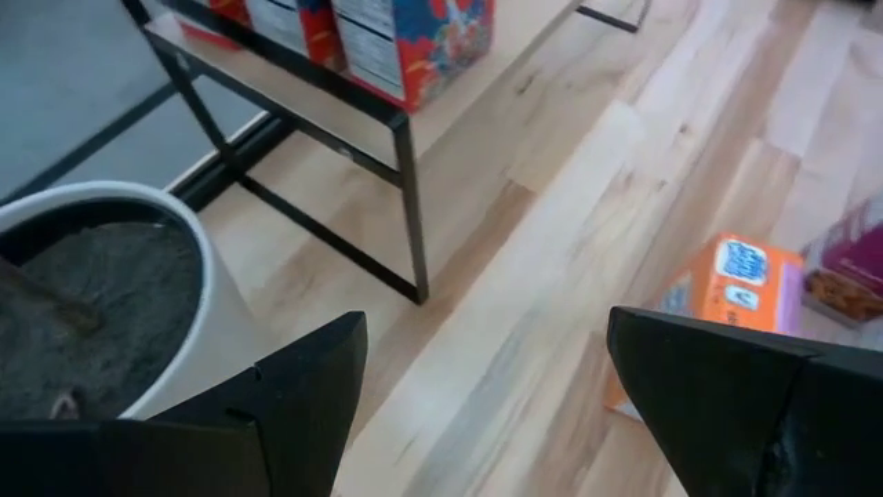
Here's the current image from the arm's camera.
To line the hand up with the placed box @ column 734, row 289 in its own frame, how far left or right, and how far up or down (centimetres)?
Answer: Right: 12.1 centimeters, down: 2.9 centimeters
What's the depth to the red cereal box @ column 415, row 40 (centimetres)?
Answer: Approximately 19.7 centimeters
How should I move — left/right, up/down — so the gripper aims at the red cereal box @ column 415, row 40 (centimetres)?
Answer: Left: 2.3 centimeters, up: 7.6 centimeters
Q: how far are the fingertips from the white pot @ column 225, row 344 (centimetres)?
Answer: Approximately 14.9 centimeters
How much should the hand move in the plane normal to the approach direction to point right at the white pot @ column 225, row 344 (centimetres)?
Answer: Left: 11.2 centimeters, down: 5.5 centimeters
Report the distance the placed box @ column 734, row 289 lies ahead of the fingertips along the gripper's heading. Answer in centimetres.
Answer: Approximately 8.8 centimeters
